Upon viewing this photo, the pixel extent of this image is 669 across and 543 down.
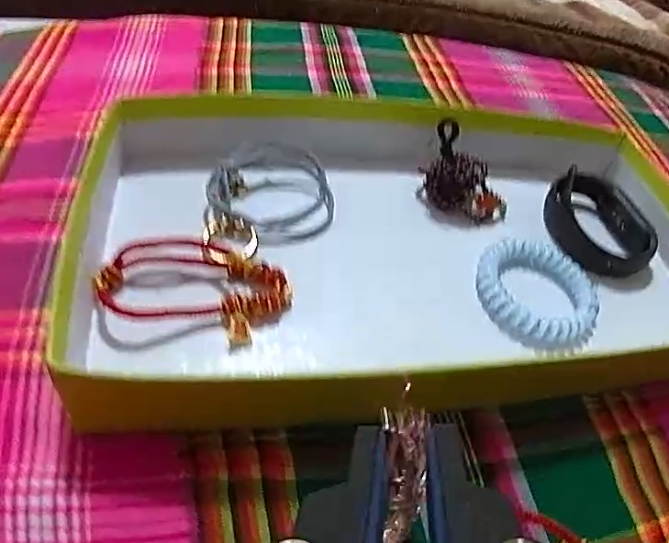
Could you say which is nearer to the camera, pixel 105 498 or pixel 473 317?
pixel 105 498

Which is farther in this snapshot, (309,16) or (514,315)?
(309,16)

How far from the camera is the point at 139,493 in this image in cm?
14.9

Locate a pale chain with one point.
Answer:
[401, 474]

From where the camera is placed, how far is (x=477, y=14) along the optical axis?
20.50 inches

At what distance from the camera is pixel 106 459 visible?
0.508 ft

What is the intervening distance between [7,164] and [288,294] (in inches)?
6.39

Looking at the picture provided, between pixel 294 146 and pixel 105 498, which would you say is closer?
pixel 105 498

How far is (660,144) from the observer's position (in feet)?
1.180

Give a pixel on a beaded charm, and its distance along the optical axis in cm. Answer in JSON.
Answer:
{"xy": [458, 193], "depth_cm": 24.9}

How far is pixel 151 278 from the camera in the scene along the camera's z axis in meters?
0.203

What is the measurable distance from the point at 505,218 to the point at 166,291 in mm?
158

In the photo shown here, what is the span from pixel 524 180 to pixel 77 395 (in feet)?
0.785

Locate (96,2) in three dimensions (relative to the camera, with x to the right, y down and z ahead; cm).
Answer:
(-22.9, -25.1, 45.4)

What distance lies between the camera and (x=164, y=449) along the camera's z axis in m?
0.160

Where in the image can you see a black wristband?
[599, 226]

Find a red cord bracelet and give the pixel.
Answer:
(192, 291)

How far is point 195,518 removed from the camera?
0.147m

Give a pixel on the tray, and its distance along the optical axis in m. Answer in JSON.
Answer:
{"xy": [418, 379], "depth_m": 0.158}

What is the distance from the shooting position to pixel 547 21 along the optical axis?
53.6 centimetres

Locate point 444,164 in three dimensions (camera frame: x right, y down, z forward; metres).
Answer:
(0.049, -0.049, 0.251)

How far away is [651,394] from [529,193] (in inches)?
4.86
